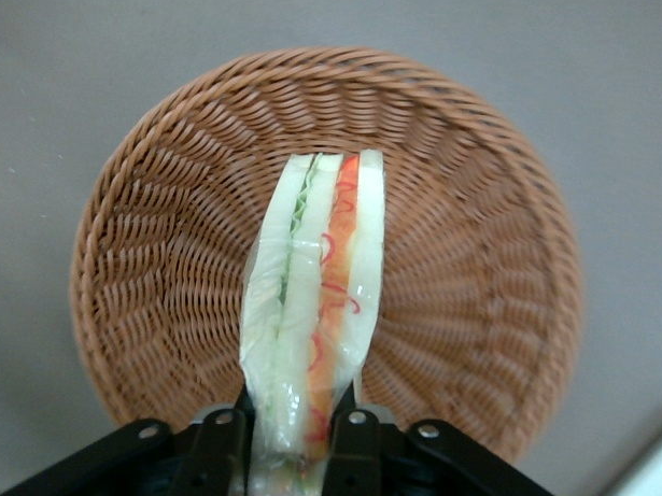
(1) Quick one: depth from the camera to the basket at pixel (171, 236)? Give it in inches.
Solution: About 11 in.
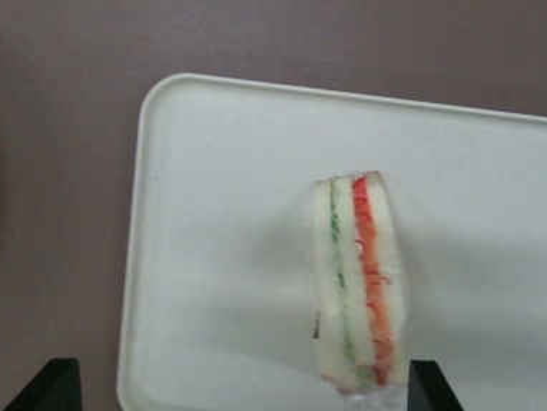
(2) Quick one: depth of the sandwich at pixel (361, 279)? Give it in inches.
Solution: About 13 in.
